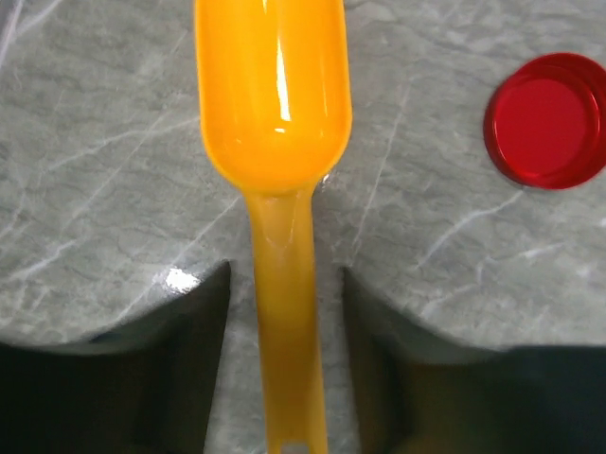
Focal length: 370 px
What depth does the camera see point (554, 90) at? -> around 186 mm
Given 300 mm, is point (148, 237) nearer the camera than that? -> yes
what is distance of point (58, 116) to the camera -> around 179 mm
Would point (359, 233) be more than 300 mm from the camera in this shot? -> no
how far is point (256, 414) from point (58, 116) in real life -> around 181 mm
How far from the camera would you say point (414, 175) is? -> around 188 mm
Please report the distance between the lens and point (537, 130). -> around 187 mm
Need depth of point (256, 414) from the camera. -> around 195 mm
